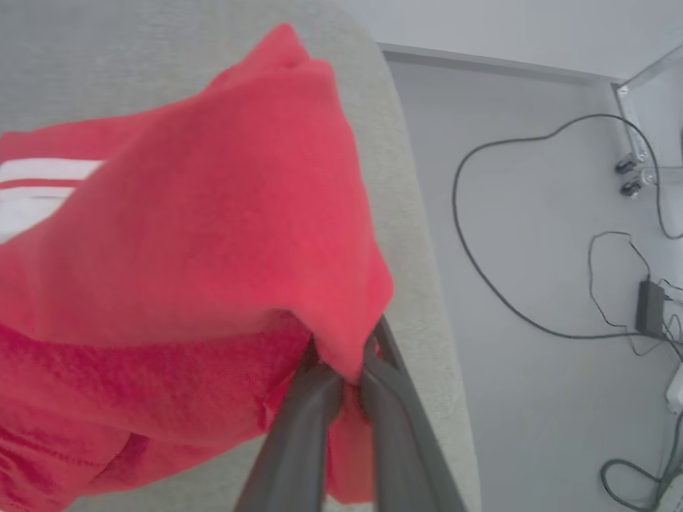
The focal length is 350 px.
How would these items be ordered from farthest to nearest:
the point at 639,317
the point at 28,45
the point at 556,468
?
the point at 639,317
the point at 556,468
the point at 28,45

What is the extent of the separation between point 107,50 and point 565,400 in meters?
0.981

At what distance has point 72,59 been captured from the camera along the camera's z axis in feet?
0.741

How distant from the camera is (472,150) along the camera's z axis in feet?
2.827

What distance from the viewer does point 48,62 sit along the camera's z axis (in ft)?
0.723

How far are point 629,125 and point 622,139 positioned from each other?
4.7cm

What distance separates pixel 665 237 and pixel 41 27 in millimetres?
1336

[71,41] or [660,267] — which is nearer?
[71,41]

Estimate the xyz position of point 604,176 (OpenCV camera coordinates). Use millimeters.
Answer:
(732, -221, 963)

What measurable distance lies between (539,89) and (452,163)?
399mm

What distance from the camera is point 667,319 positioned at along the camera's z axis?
91.2 cm

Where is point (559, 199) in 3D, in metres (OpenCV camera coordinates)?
(0.573, -0.149, 0.918)

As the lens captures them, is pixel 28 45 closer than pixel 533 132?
Yes

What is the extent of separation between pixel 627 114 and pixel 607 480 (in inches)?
38.67

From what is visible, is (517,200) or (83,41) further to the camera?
(517,200)

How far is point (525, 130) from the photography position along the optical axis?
92.9 cm

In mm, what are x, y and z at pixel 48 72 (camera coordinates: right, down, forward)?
(-187, -117, 218)

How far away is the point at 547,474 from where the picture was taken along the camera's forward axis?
2.386 feet

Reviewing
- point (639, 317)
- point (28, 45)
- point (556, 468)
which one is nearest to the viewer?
point (28, 45)

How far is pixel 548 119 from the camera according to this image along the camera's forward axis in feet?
3.155

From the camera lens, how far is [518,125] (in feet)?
3.042

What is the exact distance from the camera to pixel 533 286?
0.827 m

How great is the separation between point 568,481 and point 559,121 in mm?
897
